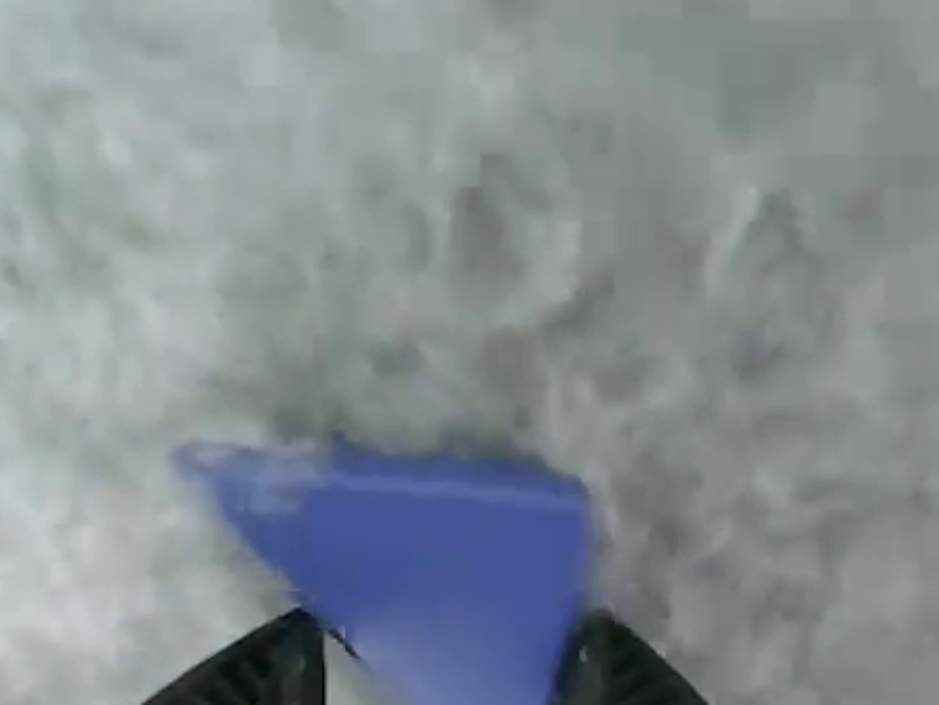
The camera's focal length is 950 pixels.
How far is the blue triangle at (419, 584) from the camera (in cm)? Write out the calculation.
Real span ≈ 3.5 cm
Endpoints: (347, 648), (550, 470)
Span in pixels = √((550 − 347)² + (648 − 470)²) = 270 px
Depth = focal length × real span ÷ span in pixels = 950 × 3.5 ÷ 270 = 12.3 cm
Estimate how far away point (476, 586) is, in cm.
11.8
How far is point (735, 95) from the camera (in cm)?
10.3
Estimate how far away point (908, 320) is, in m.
0.110
